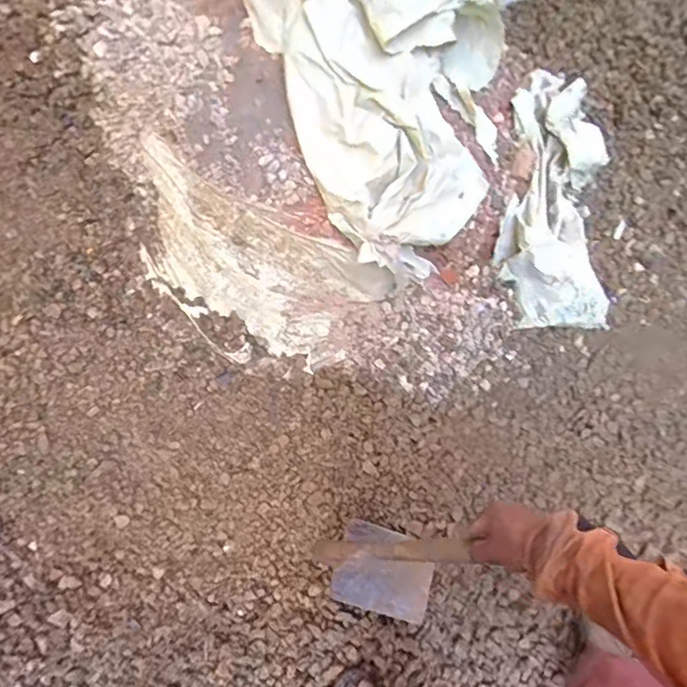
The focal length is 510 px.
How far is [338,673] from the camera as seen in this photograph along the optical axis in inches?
45.94

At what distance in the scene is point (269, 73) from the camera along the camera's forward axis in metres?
1.304

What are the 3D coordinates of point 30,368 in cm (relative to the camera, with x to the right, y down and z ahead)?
(-84.0, 6.8, 137.7)

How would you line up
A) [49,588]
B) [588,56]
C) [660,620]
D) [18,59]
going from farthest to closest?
[588,56] > [18,59] > [49,588] > [660,620]

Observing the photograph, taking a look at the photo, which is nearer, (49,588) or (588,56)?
(49,588)

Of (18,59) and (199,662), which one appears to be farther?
(18,59)

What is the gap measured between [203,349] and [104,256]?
0.384 metres

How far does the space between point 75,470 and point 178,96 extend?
39.64 inches

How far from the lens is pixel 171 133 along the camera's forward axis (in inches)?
53.55

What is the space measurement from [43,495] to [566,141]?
5.421 feet

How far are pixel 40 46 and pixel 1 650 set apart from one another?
139.5 centimetres

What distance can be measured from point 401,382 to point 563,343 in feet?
1.457

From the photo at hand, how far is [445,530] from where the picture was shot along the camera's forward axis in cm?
118.0

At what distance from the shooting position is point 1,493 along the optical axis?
4.125 ft

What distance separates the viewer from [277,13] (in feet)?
4.210

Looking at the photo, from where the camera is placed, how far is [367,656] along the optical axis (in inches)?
46.27

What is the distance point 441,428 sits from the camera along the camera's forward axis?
1.384 m

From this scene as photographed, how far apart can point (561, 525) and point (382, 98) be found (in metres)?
0.994

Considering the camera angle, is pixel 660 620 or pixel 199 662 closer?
pixel 660 620

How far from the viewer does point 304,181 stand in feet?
4.205

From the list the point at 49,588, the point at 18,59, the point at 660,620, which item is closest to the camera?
the point at 660,620

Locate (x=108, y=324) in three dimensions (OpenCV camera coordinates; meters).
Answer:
(-0.668, -0.053, 1.458)

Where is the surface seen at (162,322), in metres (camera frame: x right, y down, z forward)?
(-0.523, -0.061, 1.482)
